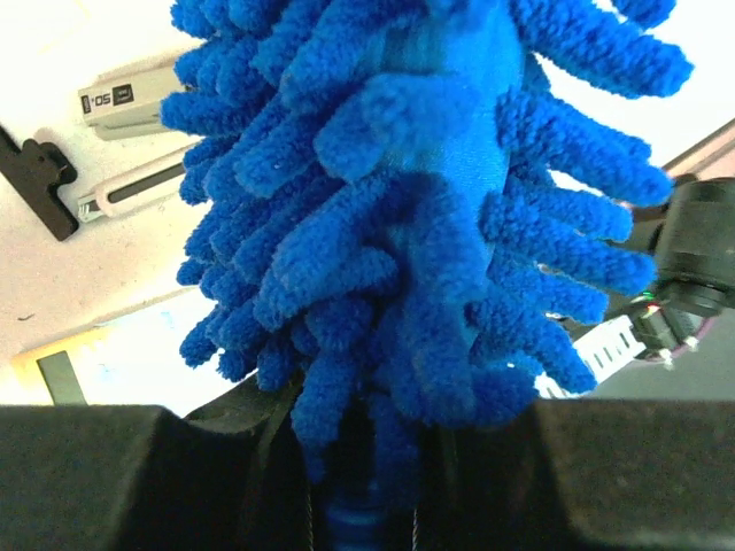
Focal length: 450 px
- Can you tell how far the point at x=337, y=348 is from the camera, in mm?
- 75 mm.
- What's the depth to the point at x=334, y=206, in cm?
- 7.0 cm.
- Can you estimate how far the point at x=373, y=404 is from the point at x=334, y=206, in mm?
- 34 mm.
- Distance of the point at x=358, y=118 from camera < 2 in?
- No.
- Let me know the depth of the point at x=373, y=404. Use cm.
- 7.7 cm.
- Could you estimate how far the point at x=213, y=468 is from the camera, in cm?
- 4.3 cm.
